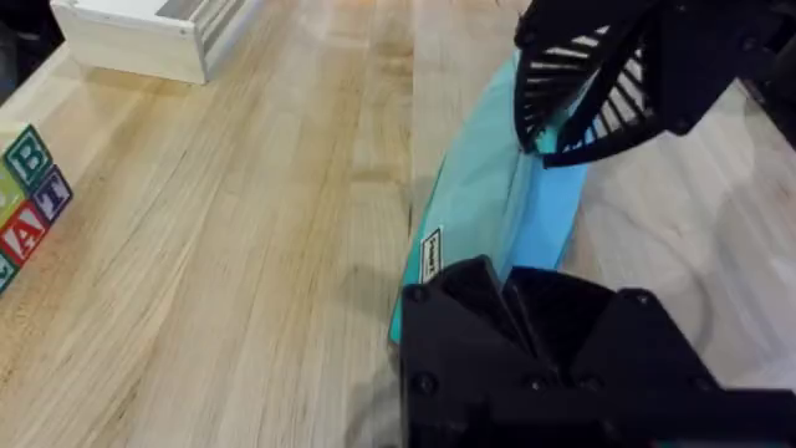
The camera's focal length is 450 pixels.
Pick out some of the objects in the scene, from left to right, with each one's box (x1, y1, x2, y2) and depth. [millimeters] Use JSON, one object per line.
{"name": "wooden alphabet block", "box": [0, 124, 52, 194], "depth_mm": 259}
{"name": "wooden alphabet block", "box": [31, 166, 72, 225], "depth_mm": 284}
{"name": "white wooden box", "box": [51, 0, 261, 83], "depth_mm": 364}

